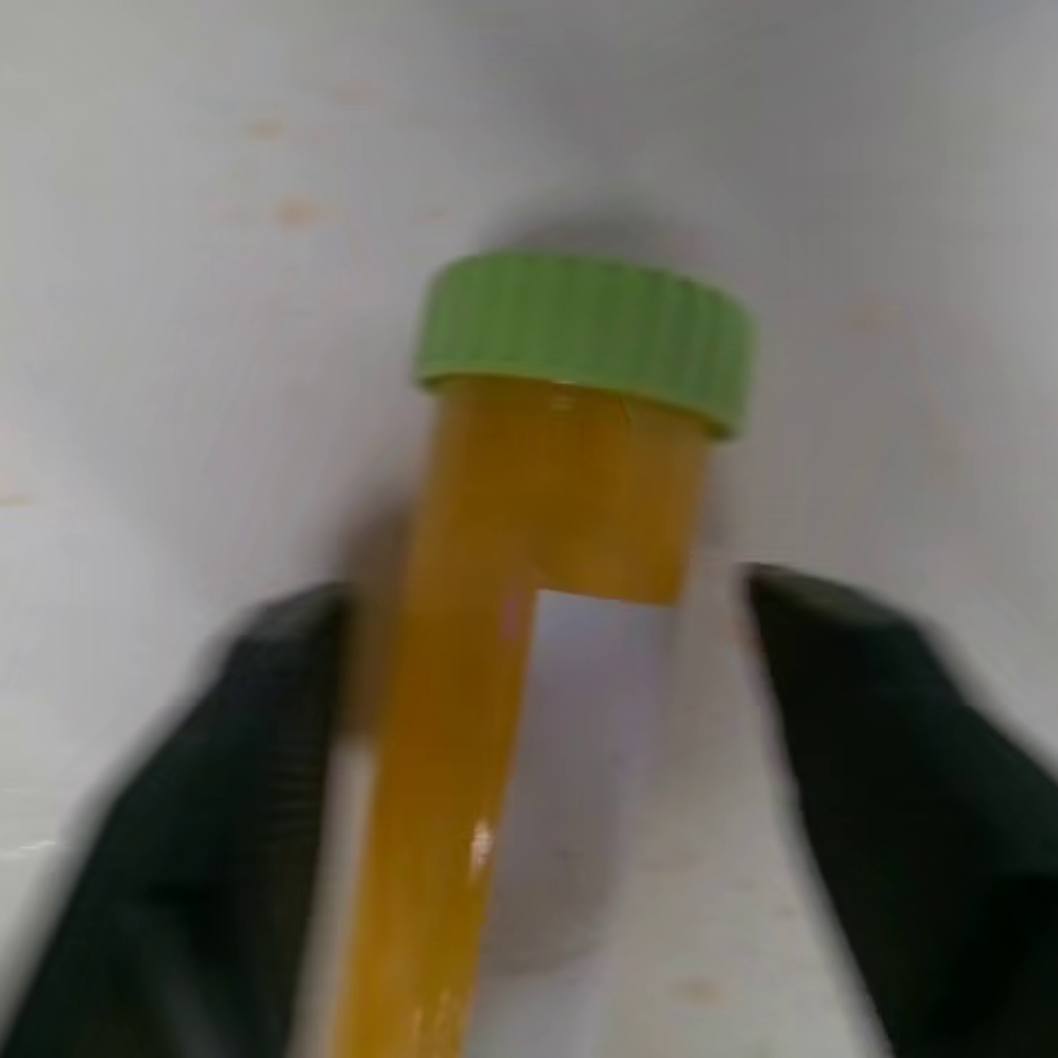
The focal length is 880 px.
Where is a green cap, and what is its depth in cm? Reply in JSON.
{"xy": [583, 320], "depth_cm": 8.2}
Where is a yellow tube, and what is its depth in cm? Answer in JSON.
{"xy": [563, 486], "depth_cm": 8.5}
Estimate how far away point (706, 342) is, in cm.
8.6
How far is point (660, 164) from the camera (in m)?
0.11
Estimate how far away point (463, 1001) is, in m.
0.09
